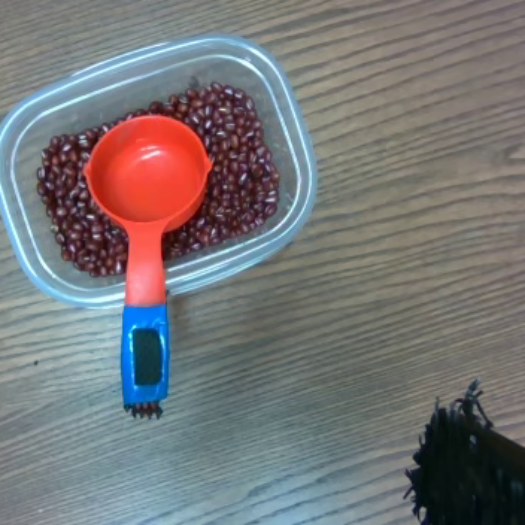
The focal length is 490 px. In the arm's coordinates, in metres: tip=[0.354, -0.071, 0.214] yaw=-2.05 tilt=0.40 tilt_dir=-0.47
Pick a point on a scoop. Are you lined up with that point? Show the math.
Scoop: at (146, 169)
Going straight down, the gripper lands at: (194, 299)
Gap right in the image ≈ -0.028 m
Gap up in the image ≈ 0.079 m
Image right, in the arm's axes = (cos(yaw), sin(yaw)) = (cos(-2.05), sin(-2.05)) = (-0.461, -0.887)
Image up, in the arm's axes = (-sin(yaw), cos(yaw)) = (0.887, -0.461)
Move = gap right * image right + gap up * image up = -0.028 * (-0.461, -0.887) + 0.079 * (0.887, -0.461) = (0.083, -0.012) m
New position = tip + move = (0.354, -0.071) + (0.083, -0.012) = (0.437, -0.083) m
Distance to move = sqrt(0.083^2 + (-0.012)^2) = 0.084 m
Lined up (within 0.02 m)? 0.084 >= 0.02, so no
